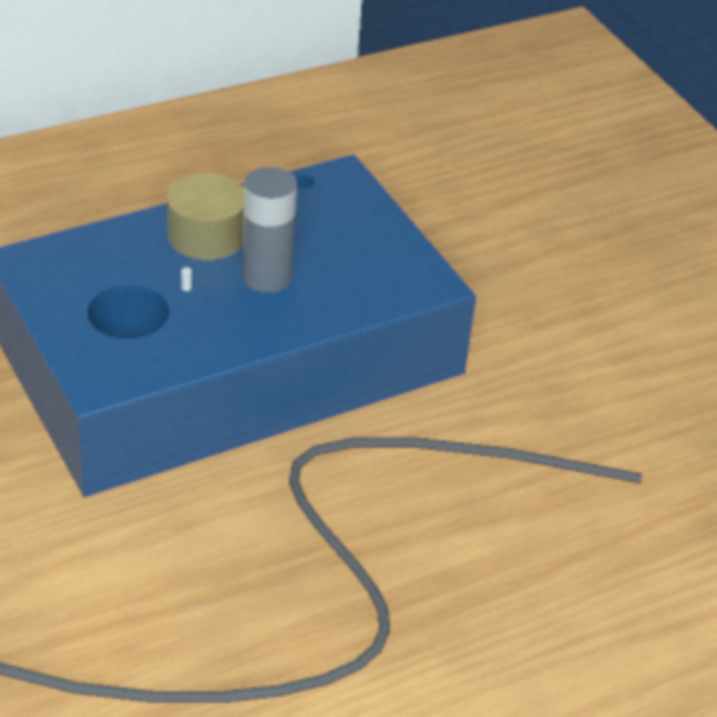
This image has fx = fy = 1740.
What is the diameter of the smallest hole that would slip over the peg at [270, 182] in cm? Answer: 2.3
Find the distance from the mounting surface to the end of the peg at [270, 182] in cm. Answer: 5.3
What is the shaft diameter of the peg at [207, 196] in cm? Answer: 3.7
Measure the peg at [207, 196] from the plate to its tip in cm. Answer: 2.2
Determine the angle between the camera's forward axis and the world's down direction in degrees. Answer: 48
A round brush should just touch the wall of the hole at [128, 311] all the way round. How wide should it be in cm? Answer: 3.6
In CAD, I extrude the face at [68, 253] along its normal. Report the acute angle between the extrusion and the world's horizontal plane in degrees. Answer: 90
